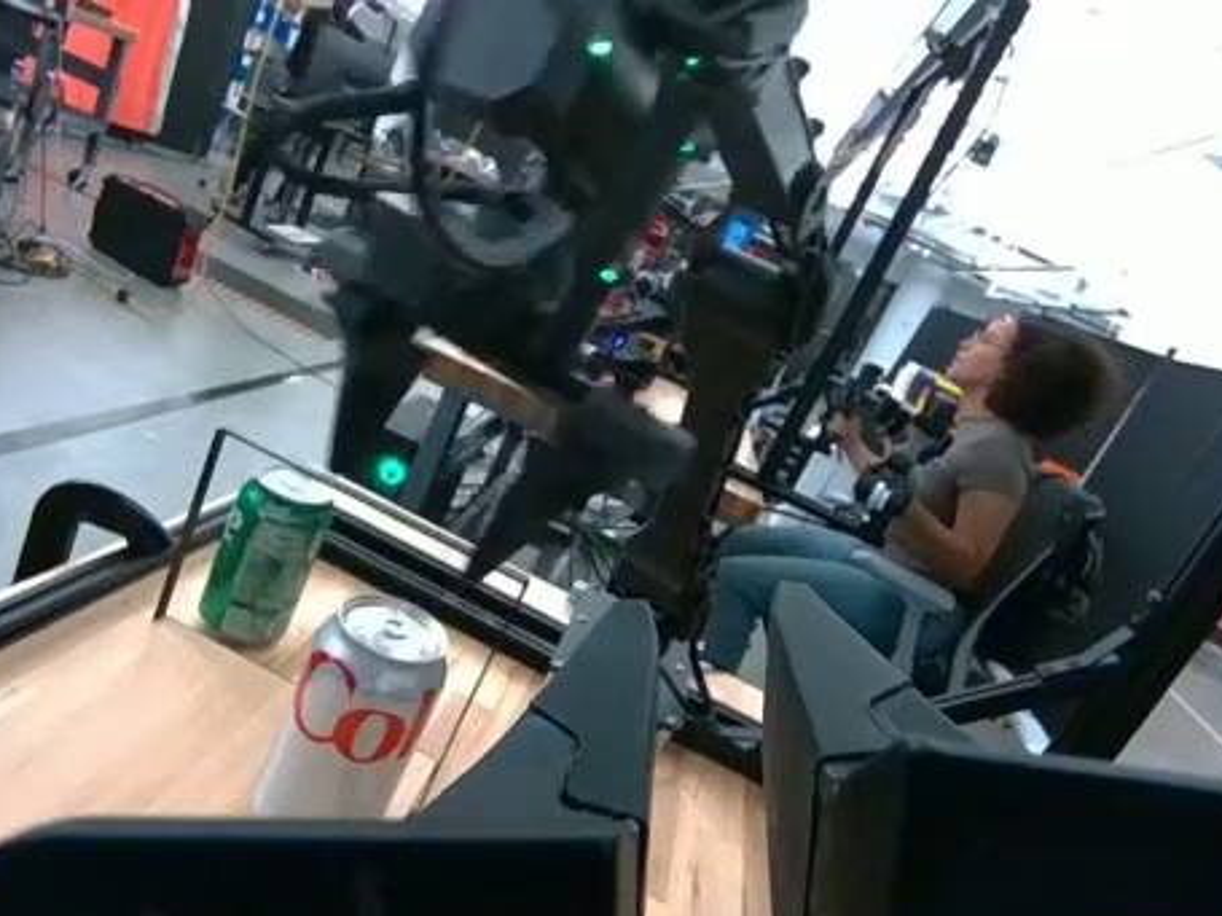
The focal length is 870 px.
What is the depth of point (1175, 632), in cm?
69.0
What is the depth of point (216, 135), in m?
5.134
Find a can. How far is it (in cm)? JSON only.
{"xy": [369, 683], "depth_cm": 39.2}
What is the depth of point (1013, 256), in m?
4.379
